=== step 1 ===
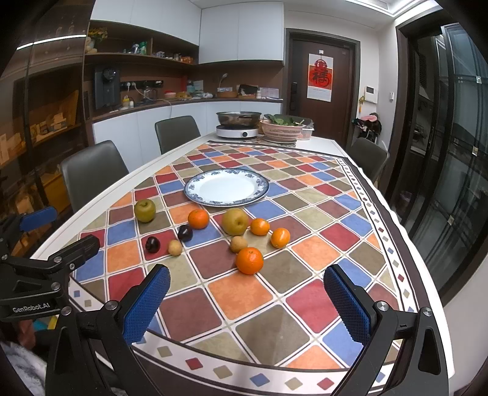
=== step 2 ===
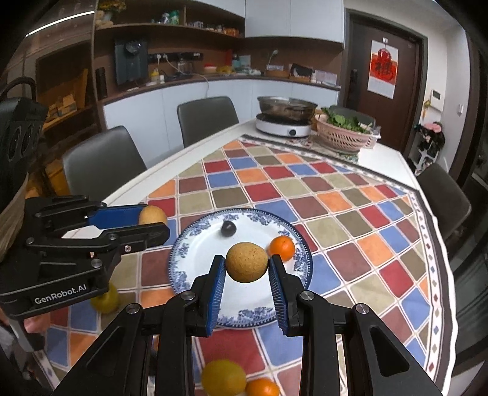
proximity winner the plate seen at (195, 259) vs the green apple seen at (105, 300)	The green apple.
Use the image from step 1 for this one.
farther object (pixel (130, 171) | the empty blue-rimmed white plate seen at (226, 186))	Pixel (130, 171).
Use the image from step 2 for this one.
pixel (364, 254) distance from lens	287 mm.
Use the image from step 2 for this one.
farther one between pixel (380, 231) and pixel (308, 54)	Pixel (308, 54).
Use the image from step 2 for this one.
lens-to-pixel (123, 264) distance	260 mm.
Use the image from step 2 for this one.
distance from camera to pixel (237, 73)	1650 mm.
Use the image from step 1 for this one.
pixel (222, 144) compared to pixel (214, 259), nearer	Pixel (214, 259).
